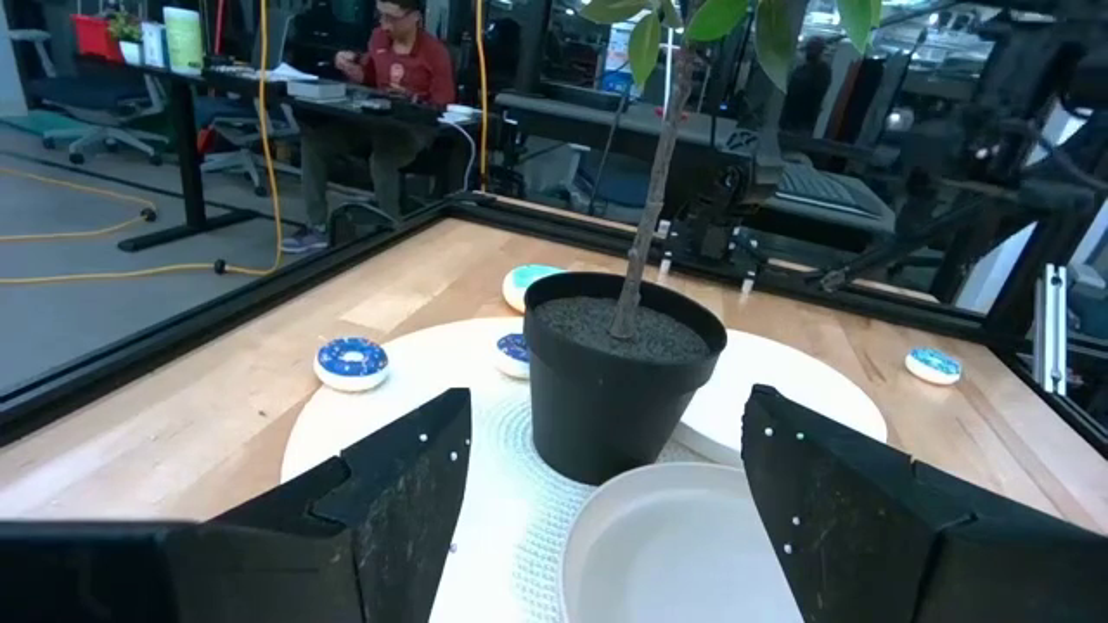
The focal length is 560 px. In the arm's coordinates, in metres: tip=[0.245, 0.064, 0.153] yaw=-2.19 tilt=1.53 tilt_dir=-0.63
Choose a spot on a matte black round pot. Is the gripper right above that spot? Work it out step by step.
Matte black round pot: pixel (610, 398)
Spot straight below the gripper: below the image
Offset right in the image ≈ 0.034 m
Offset up in the image ≈ 0.168 m
Image right, in the arm's axes = (cos(yaw), sin(yaw)) = (cos(-2.19), sin(-2.19)) = (-0.580, -0.814)
Image up, in the arm's axes = (-sin(yaw), cos(yaw)) = (0.814, -0.580)
Move = offset right · image right + offset up · image up = 0.034 · (-0.580, -0.814) + 0.168 · (0.814, -0.580) = (0.117, -0.125) m
Target = tip + move = (0.245, 0.064) + (0.117, -0.125) = (0.362, -0.061) m
Length of the move = √(0.117² + (-0.125)²) = 0.171 m
Lined up (within 0.02 m)? 0.171 ≥ 0.02, so no
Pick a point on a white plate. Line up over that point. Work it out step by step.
White plate: pixel (667, 559)
Spot straight below the gripper: below the image
Offset right in the image ≈ 0.076 m
Offset up in the image ≈ 0.129 m
Image right, in the arm's axes = (cos(yaw), sin(yaw)) = (cos(-2.19), sin(-2.19)) = (-0.580, -0.814)
Image up, in the arm's axes = (-sin(yaw), cos(yaw)) = (0.814, -0.580)
Move = offset right · image right + offset up · image up = 0.076 · (-0.580, -0.814) + 0.129 · (0.814, -0.580) = (0.061, -0.137) m
Target = tip + move = (0.245, 0.064) + (0.061, -0.137) = (0.306, -0.073) m
Length of the move = √(0.061² + (-0.137)²) = 0.150 m
Lined up already (within 0.02 m)? 0.150 ≥ 0.02, so no
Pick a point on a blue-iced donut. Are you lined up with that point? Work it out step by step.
Blue-iced donut: pixel (352, 360)
Spot straight below the gripper: below the image
Offset right in the image ≈ -0.131 m
Offset up in the image ≈ 0.253 m
Image right, in the arm's axes = (cos(yaw), sin(yaw)) = (cos(-2.19), sin(-2.19)) = (-0.580, -0.814)
Image up, in the arm's axes = (-sin(yaw), cos(yaw)) = (0.814, -0.580)
Move = offset right · image right + offset up · image up = -0.131 · (-0.580, -0.814) + 0.253 · (0.814, -0.580) = (0.282, -0.040) m
Target = tip + move = (0.245, 0.064) + (0.282, -0.040) = (0.527, 0.024) m
Length of the move = √(0.282² + (-0.040)²) = 0.285 m
Lined up (within 0.02 m)? 0.285 ≥ 0.02, so no
